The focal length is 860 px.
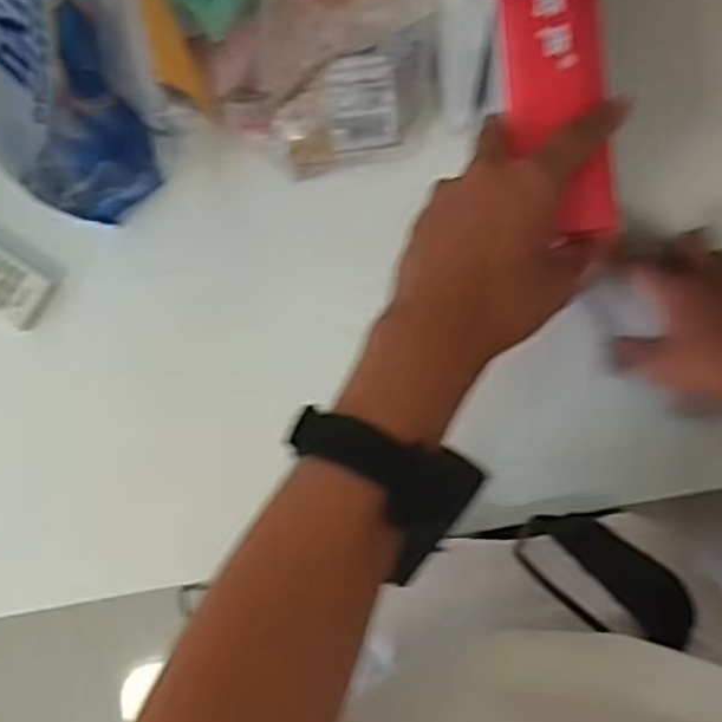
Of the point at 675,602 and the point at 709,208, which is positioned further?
the point at 709,208

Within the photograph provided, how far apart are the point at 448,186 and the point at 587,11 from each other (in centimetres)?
13.1

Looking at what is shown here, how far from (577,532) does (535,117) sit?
25.2cm

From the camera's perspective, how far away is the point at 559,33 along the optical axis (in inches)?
18.05

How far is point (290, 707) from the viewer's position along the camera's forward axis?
1.072 feet

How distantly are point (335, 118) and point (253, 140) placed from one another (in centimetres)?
6.5

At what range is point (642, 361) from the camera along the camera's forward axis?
23.84 inches

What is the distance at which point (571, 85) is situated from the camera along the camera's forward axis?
454 millimetres

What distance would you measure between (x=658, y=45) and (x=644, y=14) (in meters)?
0.027

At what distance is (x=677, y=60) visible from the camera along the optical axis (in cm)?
68.9

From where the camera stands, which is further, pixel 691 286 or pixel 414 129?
pixel 414 129

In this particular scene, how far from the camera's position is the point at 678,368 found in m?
0.581

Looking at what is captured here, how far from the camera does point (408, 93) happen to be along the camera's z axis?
617mm

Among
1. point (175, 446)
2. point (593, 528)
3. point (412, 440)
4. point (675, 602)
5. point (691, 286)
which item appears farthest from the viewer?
point (175, 446)

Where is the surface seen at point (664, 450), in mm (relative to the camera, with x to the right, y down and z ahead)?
(229, 69, 650)

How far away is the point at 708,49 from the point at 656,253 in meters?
0.185

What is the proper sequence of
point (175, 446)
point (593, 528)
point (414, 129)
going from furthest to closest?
point (175, 446)
point (414, 129)
point (593, 528)

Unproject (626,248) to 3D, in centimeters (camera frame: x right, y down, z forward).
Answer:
(18.9, -7.9, 62.4)

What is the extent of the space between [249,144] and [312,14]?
0.382 ft

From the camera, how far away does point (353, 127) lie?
622 mm

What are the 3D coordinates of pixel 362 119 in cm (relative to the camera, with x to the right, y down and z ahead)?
(0.1, -16.8, 62.0)

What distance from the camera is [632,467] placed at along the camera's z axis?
66.0cm

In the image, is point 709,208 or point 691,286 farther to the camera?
point 709,208
